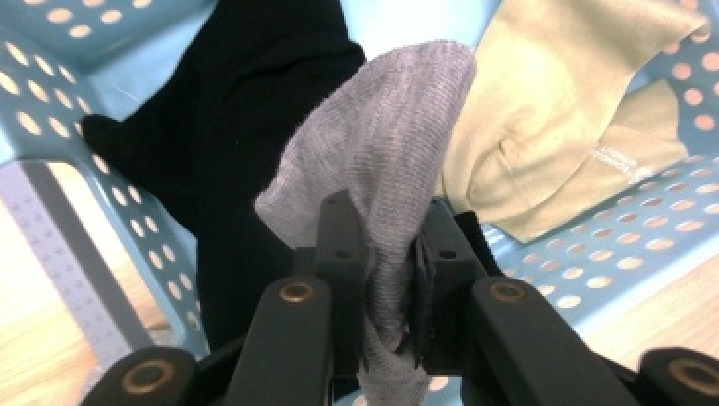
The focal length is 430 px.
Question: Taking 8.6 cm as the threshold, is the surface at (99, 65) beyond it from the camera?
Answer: yep

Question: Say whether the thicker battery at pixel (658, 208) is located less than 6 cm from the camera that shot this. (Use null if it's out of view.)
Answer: null

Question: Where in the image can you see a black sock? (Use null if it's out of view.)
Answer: (234, 140)

